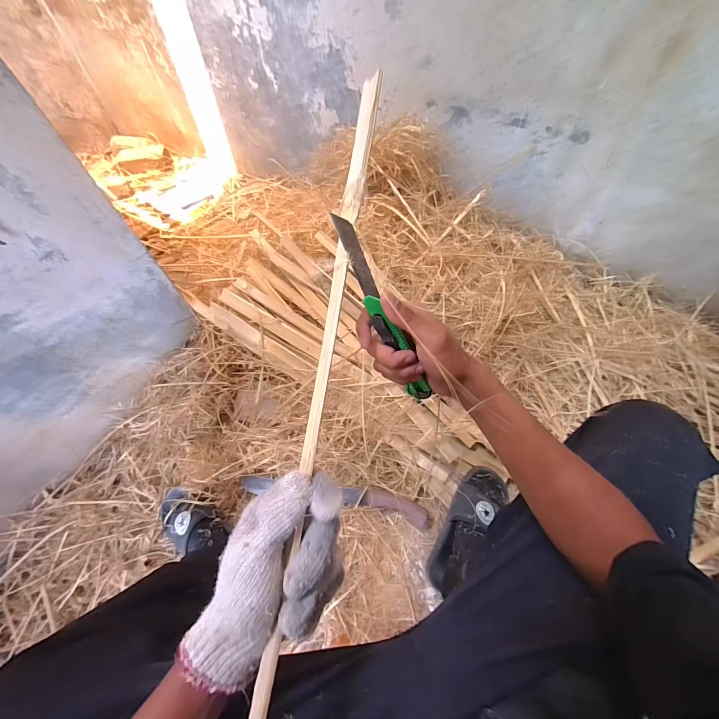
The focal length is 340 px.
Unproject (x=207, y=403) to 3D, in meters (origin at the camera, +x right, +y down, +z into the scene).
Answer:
(-0.375, 0.108, 0.830)

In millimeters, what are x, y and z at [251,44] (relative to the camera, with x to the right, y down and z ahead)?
(-327, -955, 1019)

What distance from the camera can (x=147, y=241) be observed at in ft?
4.283

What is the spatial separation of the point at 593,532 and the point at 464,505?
42.2 cm

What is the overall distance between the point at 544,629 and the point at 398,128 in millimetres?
1051

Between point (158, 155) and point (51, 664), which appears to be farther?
point (158, 155)

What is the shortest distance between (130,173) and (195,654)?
6.461 ft

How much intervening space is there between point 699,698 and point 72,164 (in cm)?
90.7

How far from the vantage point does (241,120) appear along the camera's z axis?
1267 mm

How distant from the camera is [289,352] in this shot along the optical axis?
2.614ft

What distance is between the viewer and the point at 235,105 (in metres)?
1.229

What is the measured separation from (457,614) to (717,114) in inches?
38.34

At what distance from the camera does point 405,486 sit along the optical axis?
750 millimetres

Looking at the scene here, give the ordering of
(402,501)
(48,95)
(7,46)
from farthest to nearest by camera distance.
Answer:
1. (48,95)
2. (7,46)
3. (402,501)

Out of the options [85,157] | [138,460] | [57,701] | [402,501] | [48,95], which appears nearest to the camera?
[57,701]

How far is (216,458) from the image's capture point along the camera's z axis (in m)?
0.763

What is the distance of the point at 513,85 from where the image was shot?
29.59 inches

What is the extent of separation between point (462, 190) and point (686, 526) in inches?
35.88

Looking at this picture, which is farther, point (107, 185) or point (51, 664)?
point (107, 185)

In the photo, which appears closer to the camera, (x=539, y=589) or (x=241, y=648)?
(x=241, y=648)

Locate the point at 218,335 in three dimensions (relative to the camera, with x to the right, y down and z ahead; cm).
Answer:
(-36.4, -6.2, 86.8)

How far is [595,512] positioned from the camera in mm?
295

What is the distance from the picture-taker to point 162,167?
5.167 ft
